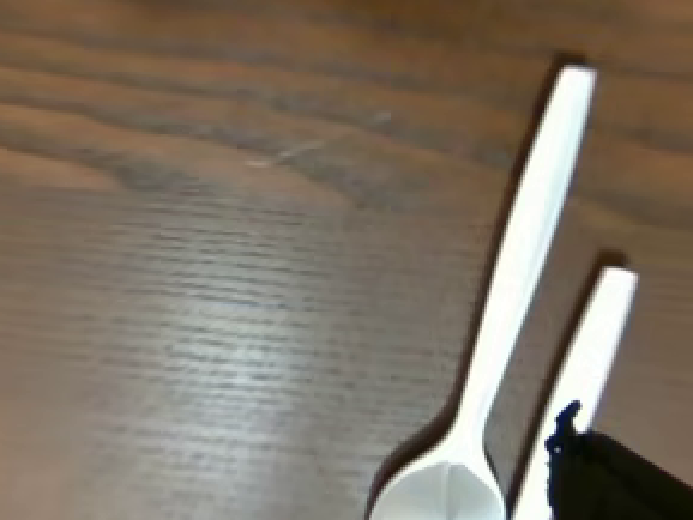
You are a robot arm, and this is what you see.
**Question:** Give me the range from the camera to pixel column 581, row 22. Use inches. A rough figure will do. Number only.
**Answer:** 8

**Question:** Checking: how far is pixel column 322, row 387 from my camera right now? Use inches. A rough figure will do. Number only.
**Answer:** 9

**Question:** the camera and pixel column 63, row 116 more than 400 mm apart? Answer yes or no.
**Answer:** no

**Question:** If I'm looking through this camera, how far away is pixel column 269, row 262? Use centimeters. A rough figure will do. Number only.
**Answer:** 21

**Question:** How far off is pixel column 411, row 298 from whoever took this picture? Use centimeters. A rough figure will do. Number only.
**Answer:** 21

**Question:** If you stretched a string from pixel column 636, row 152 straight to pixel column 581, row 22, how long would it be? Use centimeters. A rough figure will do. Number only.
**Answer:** 4

